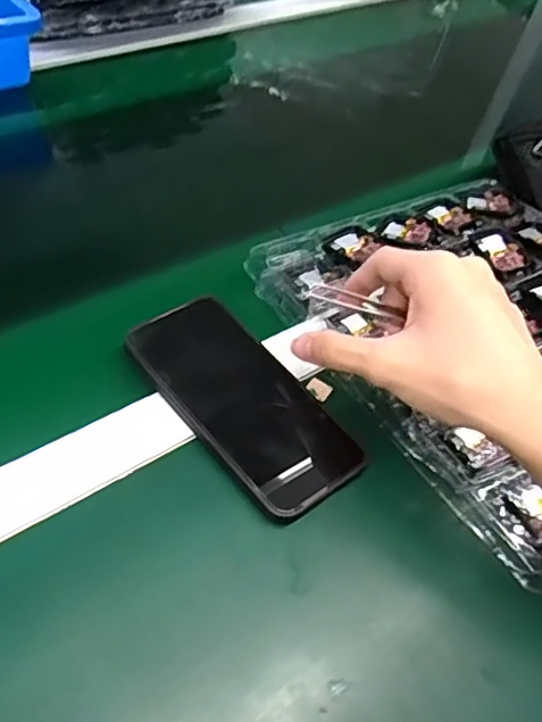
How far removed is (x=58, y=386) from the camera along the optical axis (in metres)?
0.69

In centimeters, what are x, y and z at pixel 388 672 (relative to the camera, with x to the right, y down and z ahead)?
(5.9, 16.0, 32.9)

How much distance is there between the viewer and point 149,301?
797 millimetres

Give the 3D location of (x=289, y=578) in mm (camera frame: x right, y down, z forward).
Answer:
(9, 119, 350)

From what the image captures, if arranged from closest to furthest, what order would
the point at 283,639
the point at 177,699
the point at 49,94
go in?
the point at 177,699 < the point at 283,639 < the point at 49,94

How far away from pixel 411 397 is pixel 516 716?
0.559 feet

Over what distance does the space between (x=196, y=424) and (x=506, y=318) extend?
18.3 cm

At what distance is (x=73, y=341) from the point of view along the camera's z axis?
715 millimetres

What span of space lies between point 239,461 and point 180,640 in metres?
0.11

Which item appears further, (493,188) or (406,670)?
(493,188)

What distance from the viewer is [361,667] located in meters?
0.33

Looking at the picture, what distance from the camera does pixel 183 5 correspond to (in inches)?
30.42

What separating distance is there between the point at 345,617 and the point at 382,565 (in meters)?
0.04

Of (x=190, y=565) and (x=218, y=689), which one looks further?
(x=190, y=565)

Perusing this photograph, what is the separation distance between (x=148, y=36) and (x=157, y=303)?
0.962ft

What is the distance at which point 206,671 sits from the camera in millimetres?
311

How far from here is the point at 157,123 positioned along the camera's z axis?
2.615 feet

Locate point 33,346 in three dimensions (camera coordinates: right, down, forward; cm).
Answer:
(-25.3, -1.3, 68.6)

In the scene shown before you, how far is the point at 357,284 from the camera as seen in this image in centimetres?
42.9

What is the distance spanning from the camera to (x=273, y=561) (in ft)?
1.16

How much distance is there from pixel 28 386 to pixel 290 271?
0.33 metres

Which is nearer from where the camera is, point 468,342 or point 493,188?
point 468,342

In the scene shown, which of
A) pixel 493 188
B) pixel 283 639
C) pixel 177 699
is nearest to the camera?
pixel 177 699
